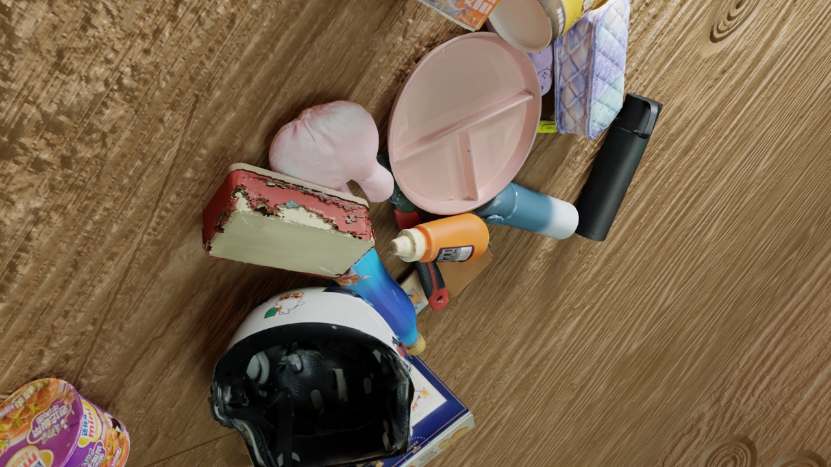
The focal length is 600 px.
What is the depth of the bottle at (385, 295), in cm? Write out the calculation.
Opposite edges: (352, 265), (424, 348)
Real size across the view ~ 14.4 cm
Apparent size = sqrt((424 - 352)**2 + (348 - 265)**2) = 110 px
Depth = focal length * real size / apparent size = 600 * 14.4 / 110 = 78.5 cm
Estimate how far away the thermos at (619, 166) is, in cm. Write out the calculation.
Opposite edges: (644, 97), (584, 236)
Real size across the view ~ 25.1 cm
Apparent size = sqrt((644 - 584)**2 + (236 - 97)**2) = 151 px
Depth = focal length * real size / apparent size = 600 * 25.1 / 151 = 99.7 cm
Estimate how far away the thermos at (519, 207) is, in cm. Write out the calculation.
Opposite edges: (475, 209), (575, 232)
Real size across the view ~ 15.5 cm
Apparent size = sqrt((575 - 475)**2 + (232 - 209)**2) = 103 px
Depth = focal length * real size / apparent size = 600 * 15.5 / 103 = 90.3 cm
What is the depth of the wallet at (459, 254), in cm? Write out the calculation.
Opposite edges: (414, 226), (469, 282)
Real size across the view ~ 11.6 cm
Apparent size = sqrt((469 - 414)**2 + (282 - 226)**2) = 78 px
Depth = focal length * real size / apparent size = 600 * 11.6 / 78 = 89.2 cm
